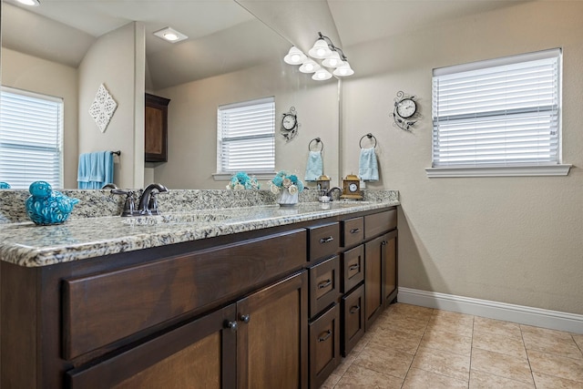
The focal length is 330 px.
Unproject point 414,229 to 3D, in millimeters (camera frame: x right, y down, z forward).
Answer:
(1053, 295, 2832)

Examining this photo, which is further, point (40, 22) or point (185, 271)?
point (40, 22)

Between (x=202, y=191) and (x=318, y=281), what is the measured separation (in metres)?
0.75

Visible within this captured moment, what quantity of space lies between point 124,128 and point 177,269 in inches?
33.7

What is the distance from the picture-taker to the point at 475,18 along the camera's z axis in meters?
2.58

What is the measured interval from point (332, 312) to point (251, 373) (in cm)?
66

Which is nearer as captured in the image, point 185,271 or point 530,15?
point 185,271

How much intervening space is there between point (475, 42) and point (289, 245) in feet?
7.78

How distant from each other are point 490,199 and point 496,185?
0.11m

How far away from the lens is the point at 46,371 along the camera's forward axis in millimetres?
594

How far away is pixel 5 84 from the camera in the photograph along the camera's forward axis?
106 cm

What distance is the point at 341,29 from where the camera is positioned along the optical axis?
301 centimetres

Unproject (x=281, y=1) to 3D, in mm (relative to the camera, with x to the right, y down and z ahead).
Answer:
(-79, -1452, 2496)

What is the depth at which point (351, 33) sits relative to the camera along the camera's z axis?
300cm

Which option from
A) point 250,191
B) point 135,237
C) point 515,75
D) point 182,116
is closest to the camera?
point 135,237

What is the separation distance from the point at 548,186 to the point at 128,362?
2.75m

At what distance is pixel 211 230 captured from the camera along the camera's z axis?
0.92 meters

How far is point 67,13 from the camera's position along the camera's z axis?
1.20 m

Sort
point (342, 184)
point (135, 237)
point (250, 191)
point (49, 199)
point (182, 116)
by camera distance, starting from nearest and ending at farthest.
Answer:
point (135, 237)
point (49, 199)
point (182, 116)
point (250, 191)
point (342, 184)

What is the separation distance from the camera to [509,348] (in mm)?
2057

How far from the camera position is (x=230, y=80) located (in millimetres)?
1992

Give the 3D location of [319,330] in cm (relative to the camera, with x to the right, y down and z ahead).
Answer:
(13, 62, 153)

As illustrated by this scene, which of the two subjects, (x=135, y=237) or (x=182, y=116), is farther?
(x=182, y=116)
